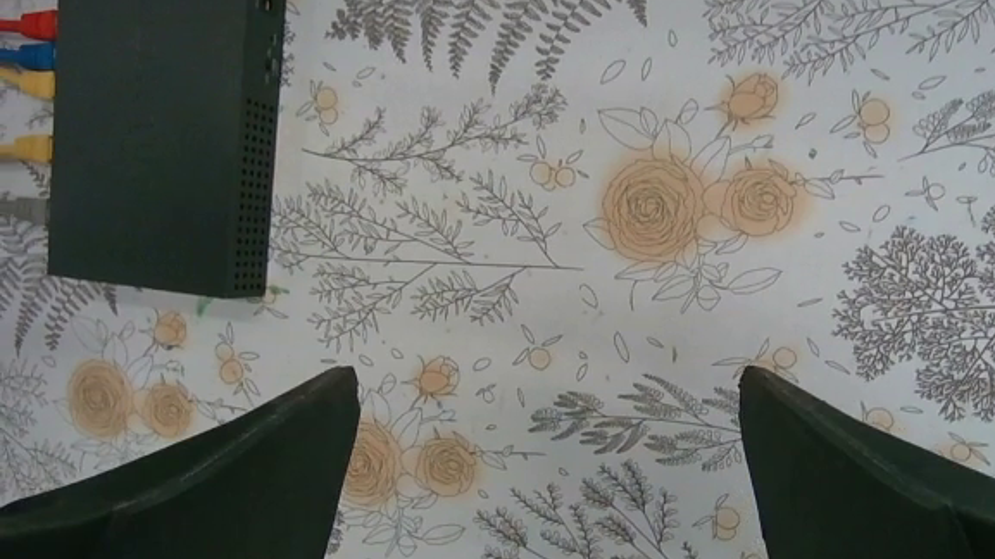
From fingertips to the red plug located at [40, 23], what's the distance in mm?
324

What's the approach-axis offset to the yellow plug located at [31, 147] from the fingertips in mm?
178

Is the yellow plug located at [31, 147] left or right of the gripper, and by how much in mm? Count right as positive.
-248

